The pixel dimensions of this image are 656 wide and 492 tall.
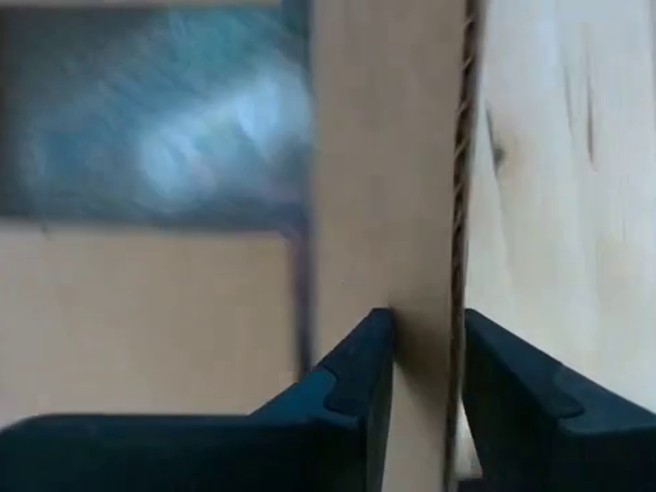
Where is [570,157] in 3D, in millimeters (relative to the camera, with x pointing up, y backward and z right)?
(49, -234, 135)

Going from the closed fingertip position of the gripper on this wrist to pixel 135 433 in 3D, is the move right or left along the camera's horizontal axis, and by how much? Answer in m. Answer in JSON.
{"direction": "left", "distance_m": 0.036}

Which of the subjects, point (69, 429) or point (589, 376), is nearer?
point (69, 429)

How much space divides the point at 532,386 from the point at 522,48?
221 millimetres

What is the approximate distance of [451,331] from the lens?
9.2 cm

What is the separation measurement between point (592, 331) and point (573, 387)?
0.231 m

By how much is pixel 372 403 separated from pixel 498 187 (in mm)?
208

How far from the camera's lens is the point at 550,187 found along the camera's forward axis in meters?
0.240

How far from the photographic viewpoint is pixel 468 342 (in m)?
0.084

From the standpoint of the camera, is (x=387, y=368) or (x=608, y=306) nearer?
(x=387, y=368)

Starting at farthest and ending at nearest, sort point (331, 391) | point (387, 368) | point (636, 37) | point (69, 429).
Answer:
point (636, 37) → point (387, 368) → point (331, 391) → point (69, 429)

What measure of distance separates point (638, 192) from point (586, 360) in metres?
0.105

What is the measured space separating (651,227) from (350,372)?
245 mm

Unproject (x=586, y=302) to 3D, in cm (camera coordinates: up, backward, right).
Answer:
(-3.4, -25.0, 15.5)

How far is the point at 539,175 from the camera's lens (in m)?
0.239

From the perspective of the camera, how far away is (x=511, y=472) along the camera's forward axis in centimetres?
6.4

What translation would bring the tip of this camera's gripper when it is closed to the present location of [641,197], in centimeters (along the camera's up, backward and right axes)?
(4.7, -12.3, 15.5)

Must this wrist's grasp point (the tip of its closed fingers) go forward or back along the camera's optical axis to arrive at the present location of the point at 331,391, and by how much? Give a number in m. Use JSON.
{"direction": "back", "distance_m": 0.044}

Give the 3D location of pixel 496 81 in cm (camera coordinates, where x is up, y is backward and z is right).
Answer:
(9.0, -23.4, 9.2)

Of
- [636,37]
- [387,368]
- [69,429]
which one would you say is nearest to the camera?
[69,429]

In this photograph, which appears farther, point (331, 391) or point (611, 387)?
point (611, 387)

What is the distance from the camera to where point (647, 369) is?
251 millimetres

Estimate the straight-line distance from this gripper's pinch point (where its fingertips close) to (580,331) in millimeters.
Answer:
200

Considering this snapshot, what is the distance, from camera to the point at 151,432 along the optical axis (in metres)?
0.036

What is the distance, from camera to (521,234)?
0.249 meters

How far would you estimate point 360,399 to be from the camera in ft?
0.202

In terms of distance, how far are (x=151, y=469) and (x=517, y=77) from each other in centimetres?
25.1
